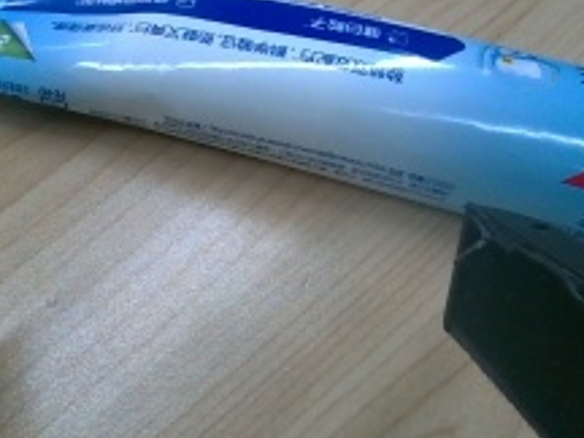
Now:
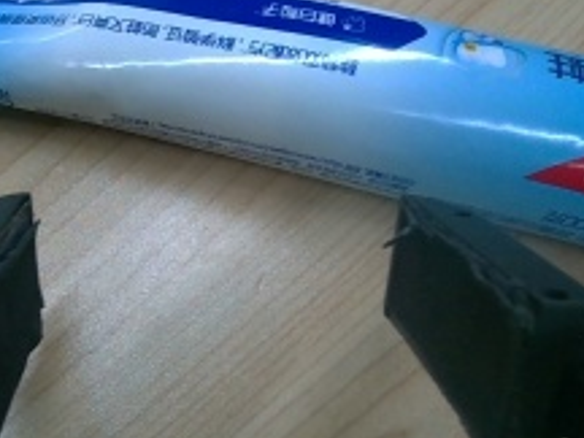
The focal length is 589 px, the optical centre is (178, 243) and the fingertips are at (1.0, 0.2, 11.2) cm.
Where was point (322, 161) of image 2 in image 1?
[366, 165]
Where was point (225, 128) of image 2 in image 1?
[275, 131]
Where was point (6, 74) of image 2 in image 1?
[65, 75]
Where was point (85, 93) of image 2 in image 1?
[141, 95]
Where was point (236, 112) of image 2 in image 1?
[287, 115]
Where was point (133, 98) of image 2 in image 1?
[188, 100]
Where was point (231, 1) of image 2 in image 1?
[281, 14]
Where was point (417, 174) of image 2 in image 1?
[458, 178]
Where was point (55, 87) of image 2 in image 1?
[112, 89]
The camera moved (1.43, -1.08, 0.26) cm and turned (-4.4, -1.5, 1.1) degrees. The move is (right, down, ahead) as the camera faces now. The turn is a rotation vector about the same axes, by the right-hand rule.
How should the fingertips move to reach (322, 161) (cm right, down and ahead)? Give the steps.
Same point in image 1: (366, 165)
Lens distortion: small
Without the rotation = (366, 165) rotated by (4.4, 1.5, -1.1) degrees = (384, 114)
Parallax in x = 384 - 322 = 62 px
Pixels from centre = 384 - 178 = 206 px
Depth = (focal length · move right - pixels from centre · move ahead) / parallax = (589 · 1.43 - 206 · 0.26) / 62 = (842.27 - 53.56) / 62 = 788.71 / 62 = 12.7 cm
Right of the camera = (x - centre x) · depth / focal length = (322 - 178) · 12.7 / 589 = 3.1 cm
Down from the camera = (y - centre y) · depth / focal length = (161 - 243) · 12.7 / 589 = -1.8 cm
From the fingertips = (right, down, depth) - fingertips = (3.1, -1.8, 12.7) - (1.0, 0.2, 11.2) = (2.1, -2.0, 1.5) cm
Between the fingers? no
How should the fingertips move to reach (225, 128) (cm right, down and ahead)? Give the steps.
Same point in image 1: (275, 131)
Lens distortion: small
Without the rotation = (275, 131) rotated by (4.4, 1.5, -1.1) degrees = (290, 81)
Parallax in x = 290 - 225 = 65 px
Pixels from centre = 290 - 178 = 112 px
Depth = (focal length · move right - pixels from centre · move ahead) / parallax = (589 · 1.43 - 112 · 0.26) / 65 = (842.27 - 29.12) / 65 = 813.15 / 65 = 12.5 cm
Right of the camera = (x - centre x) · depth / focal length = (225 - 178) · 12.5 / 589 = 1.0 cm
Down from the camera = (y - centre y) · depth / focal length = (128 - 243) · 12.5 / 589 = -2.4 cm
From the fingertips = (right, down, depth) - fingertips = (1.0, -2.4, 12.5) - (1.0, 0.2, 11.2) = (0.0, -2.6, 1.3) cm
Between the fingers? no
